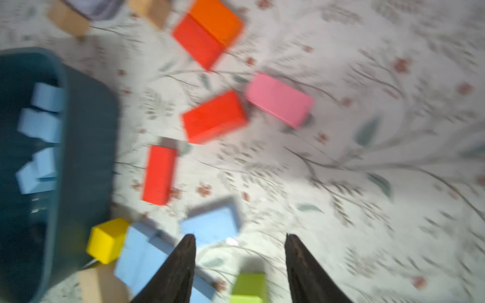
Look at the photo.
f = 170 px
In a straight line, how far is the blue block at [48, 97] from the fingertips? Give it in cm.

around 28.9 centimetres

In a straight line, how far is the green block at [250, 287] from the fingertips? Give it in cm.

around 9.1 centimetres

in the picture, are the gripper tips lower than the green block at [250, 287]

no

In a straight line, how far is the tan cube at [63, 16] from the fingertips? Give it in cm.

around 33.6 centimetres

